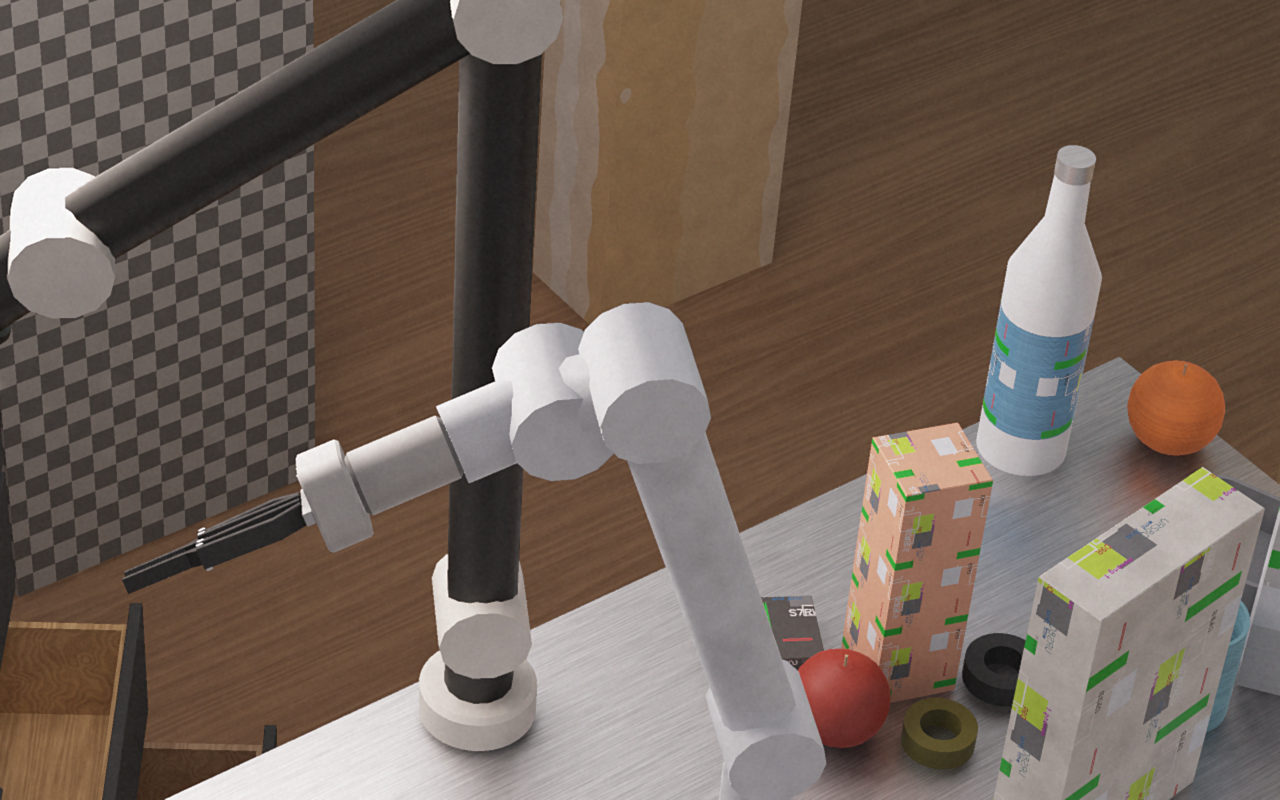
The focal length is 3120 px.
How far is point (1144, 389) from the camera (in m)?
2.599
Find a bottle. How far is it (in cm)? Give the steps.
Location: (1043, 331)
Opposite edges: (1001, 301), (1093, 319)
Size in pixels = sqrt((1093 - 1001)^2 + (319 - 301)^2) = 94 px
True size ≈ 7.5 cm
Depth = focal length * true size / size in pixels = 3120 * 7.5 / 94 = 248.9 cm
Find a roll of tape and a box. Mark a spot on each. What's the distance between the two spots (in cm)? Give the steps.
Roll of tape: at (935, 748), depth ≈ 233.0 cm
Box: at (917, 557), depth ≈ 229.0 cm
Gap across the image ≈ 14.6 cm
Depth gap = 233.0 - 229.0 = 4.0 cm
Total distance = sqrt(gap across the image^2 + depth gap^2) = sqrt(14.6^2 + 4.0^2) = 15.1 cm
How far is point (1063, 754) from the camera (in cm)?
215.9
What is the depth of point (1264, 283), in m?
4.313
